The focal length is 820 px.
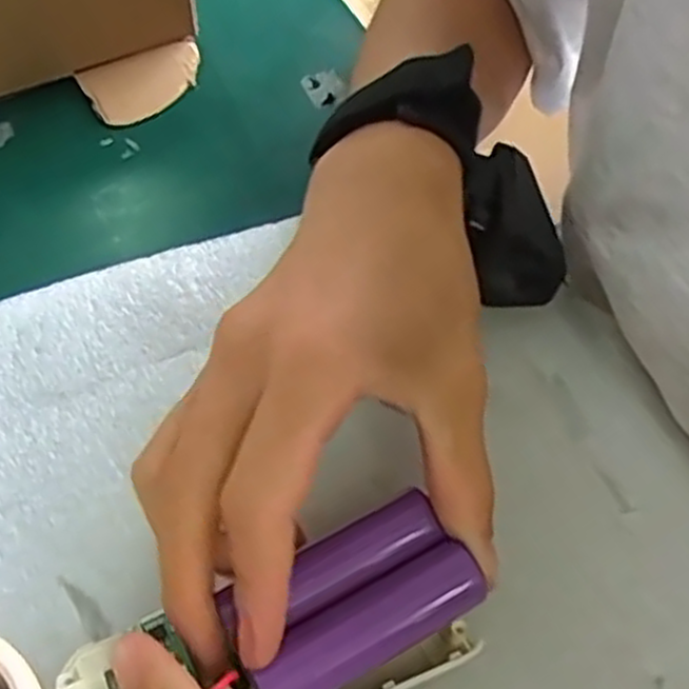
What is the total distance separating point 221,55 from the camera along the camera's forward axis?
423mm

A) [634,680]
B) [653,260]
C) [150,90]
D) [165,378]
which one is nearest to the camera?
[634,680]

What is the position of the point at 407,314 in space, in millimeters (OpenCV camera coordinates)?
(16, -8, 218)

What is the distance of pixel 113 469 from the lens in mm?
266

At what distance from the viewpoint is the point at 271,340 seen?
20.4 cm

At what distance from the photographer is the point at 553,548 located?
256 millimetres

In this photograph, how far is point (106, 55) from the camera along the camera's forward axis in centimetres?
41.7

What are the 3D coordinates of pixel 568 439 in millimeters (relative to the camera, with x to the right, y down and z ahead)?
(72, 31, 276)

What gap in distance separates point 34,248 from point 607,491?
0.268 metres

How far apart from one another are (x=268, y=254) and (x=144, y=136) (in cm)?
11.3

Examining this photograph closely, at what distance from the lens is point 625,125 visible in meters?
0.270

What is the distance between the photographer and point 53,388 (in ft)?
0.940

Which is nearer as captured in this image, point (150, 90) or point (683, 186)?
point (683, 186)

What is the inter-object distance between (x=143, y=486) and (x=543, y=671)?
0.120m

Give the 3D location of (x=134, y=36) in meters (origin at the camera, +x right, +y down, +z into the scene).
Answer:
(-0.111, -0.162, 0.415)

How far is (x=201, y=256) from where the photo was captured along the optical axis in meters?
0.323

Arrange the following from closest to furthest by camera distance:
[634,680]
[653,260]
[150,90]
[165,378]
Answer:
1. [634,680]
2. [653,260]
3. [165,378]
4. [150,90]

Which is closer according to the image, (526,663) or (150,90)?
(526,663)

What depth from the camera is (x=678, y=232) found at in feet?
0.826

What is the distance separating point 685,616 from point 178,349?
0.181m

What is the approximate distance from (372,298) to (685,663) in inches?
5.16

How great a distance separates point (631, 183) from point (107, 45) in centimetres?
27.9

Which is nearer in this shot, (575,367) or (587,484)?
(587,484)
